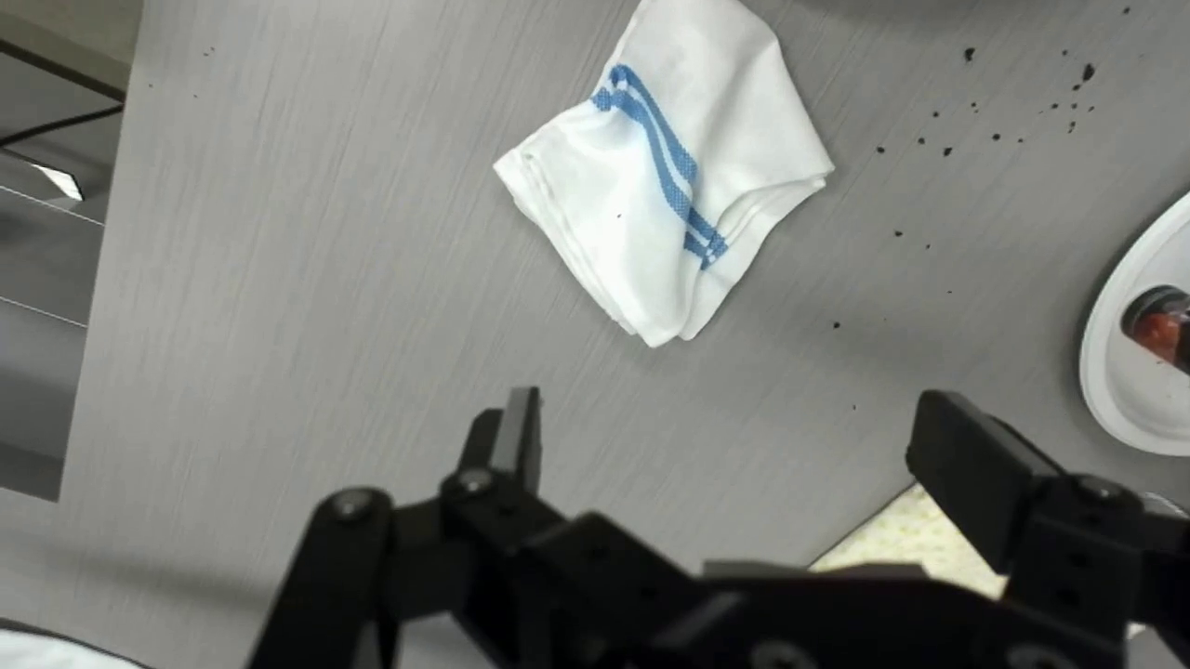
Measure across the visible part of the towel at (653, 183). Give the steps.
Physical size: about 17.1 cm
Edges: (573, 273), (779, 45)
Apparent size = sqrt((779 - 573)^2 + (273 - 45)^2) = 307 px
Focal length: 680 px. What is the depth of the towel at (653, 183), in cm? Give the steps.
Distance = focal length * physical size / apparent size = 680 * 17.1 / 307 = 37.9 cm
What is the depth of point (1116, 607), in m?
0.084
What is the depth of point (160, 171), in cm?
38.1
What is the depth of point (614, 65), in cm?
36.2
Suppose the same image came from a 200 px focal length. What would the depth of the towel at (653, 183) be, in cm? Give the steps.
Distance = focal length * physical size / apparent size = 200 * 17.1 / 307 = 11.1 cm
